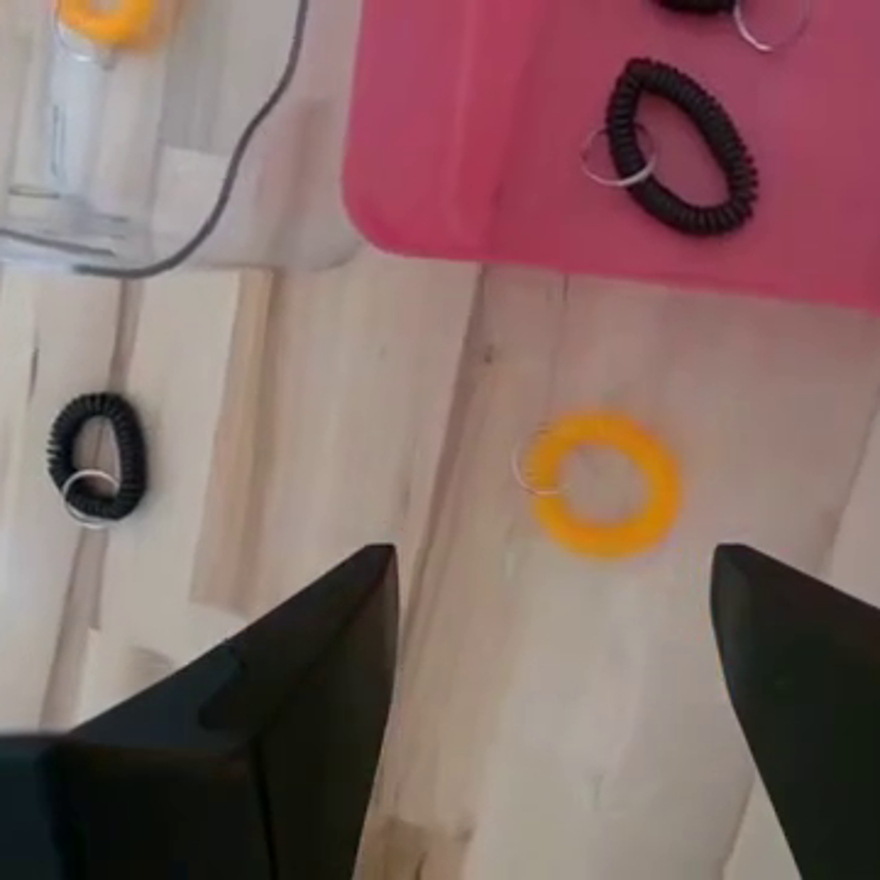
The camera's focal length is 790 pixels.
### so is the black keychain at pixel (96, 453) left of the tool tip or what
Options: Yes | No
Yes

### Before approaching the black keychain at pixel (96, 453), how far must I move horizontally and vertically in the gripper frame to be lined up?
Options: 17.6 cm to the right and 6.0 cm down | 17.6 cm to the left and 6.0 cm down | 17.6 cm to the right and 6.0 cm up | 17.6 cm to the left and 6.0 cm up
17.6 cm to the left and 6.0 cm down

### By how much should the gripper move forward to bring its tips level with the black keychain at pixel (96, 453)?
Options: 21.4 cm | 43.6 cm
21.4 cm

